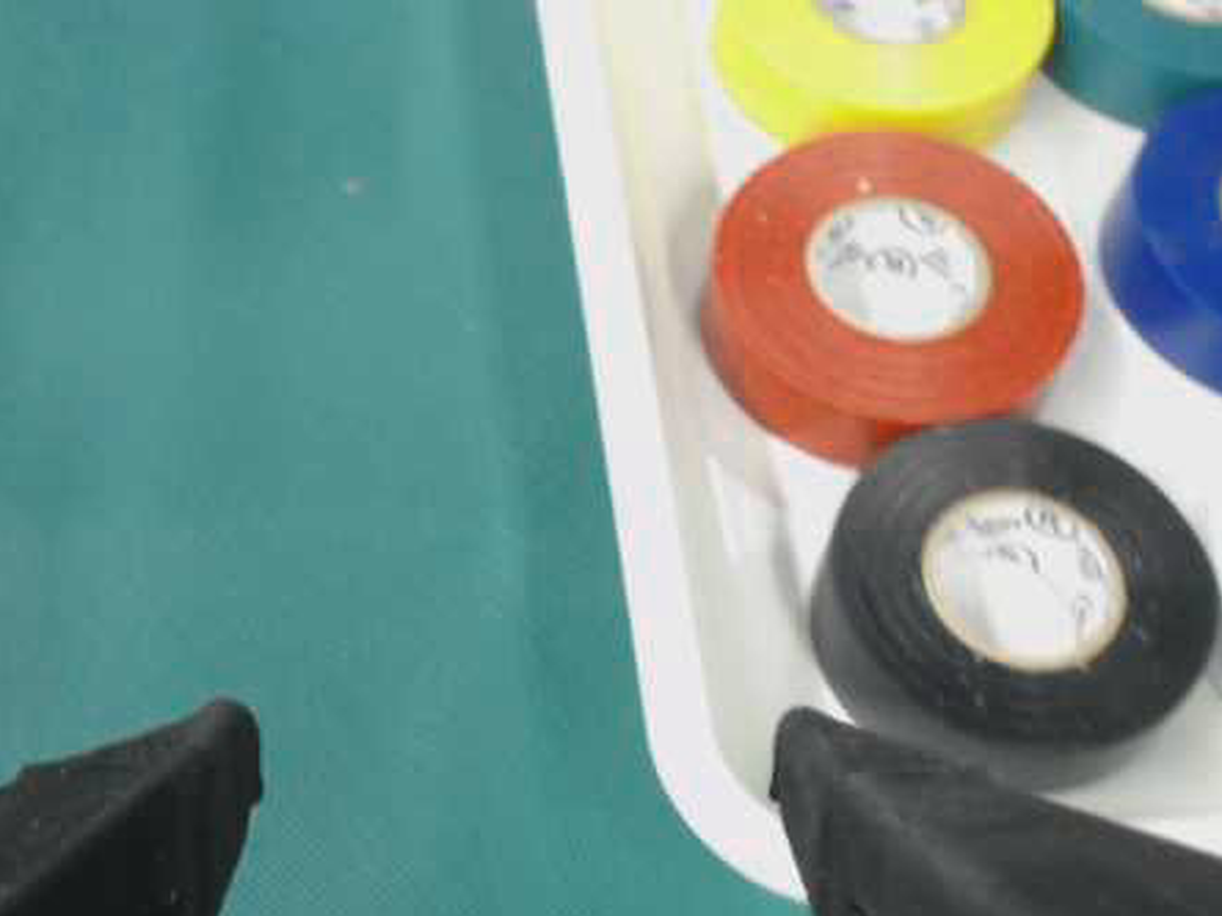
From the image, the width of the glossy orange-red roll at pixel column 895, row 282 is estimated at 7.8 centimeters.
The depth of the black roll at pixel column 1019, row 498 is 33.2 centimeters.
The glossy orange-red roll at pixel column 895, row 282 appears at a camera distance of 37.6 centimeters.
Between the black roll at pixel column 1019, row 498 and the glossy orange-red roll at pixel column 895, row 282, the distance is 6.8 centimeters.
